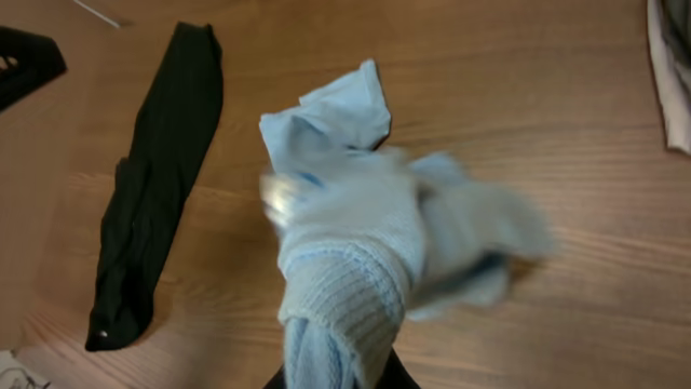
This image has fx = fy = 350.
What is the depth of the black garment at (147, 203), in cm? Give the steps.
Physical span ~ 64.3 cm
Edges: (98, 349), (207, 26)
Apparent span = sqrt((207 - 98)**2 + (349 - 26)**2) = 341 px
Distance = focal length * physical span / apparent span = 350 * 64.3 / 341 = 66.0 cm
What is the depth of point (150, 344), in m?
0.60
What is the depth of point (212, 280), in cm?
57.0
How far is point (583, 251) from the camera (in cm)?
36.1
